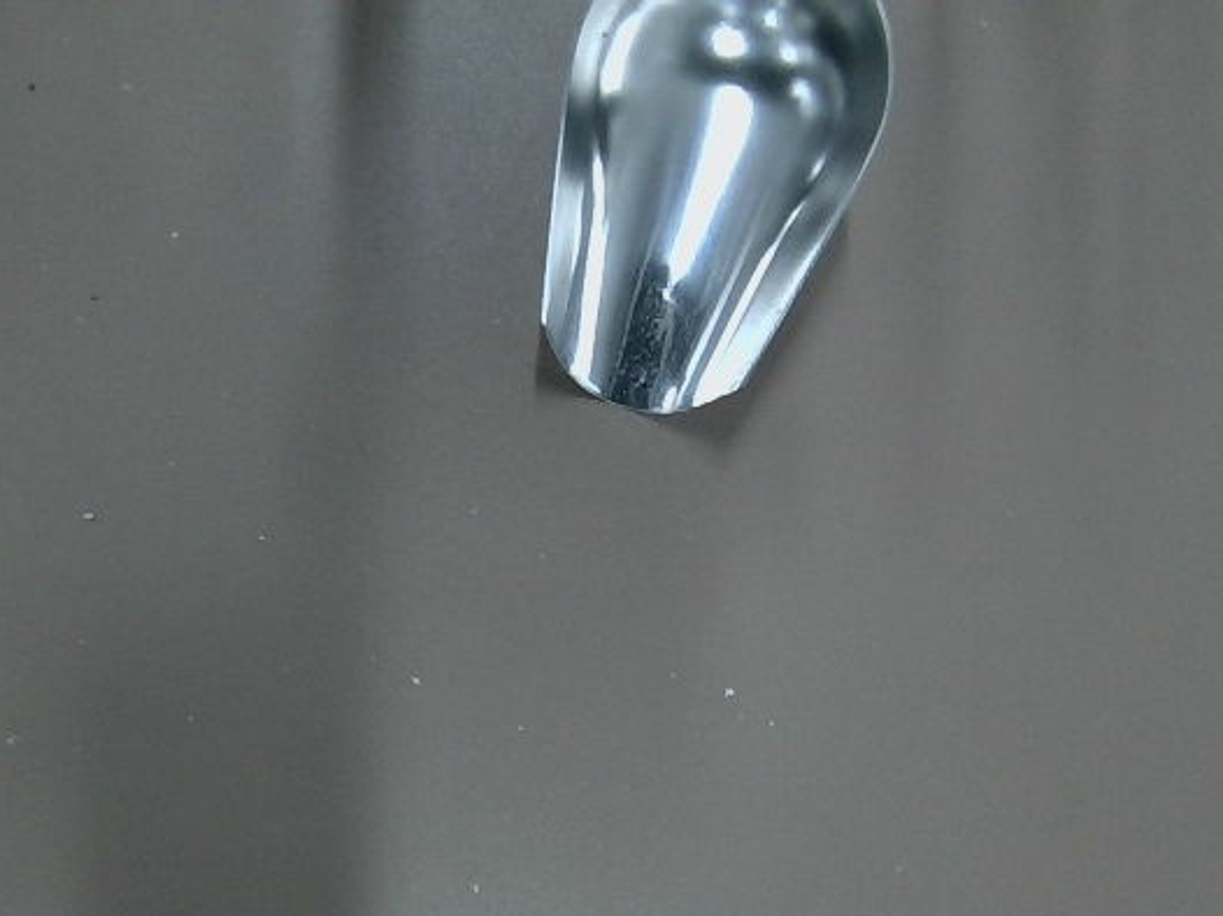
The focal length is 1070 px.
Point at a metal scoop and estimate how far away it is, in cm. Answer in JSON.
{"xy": [705, 196], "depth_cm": 34.2}
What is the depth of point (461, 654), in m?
0.35
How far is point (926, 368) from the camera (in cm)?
36.6
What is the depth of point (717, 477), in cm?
36.1
